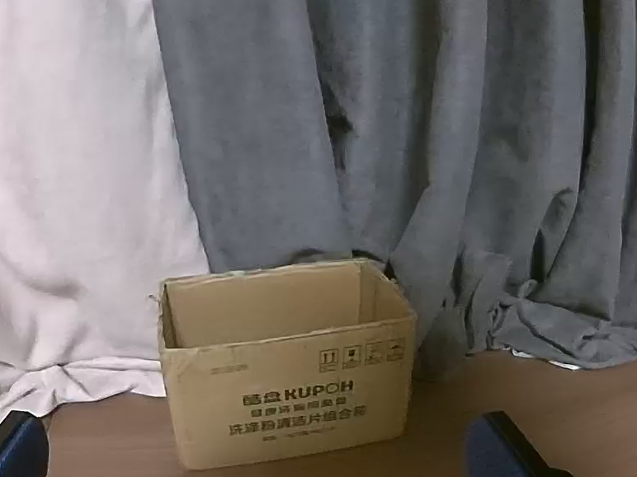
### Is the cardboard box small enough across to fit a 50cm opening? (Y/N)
Y.

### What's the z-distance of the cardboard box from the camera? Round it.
That's 44cm.

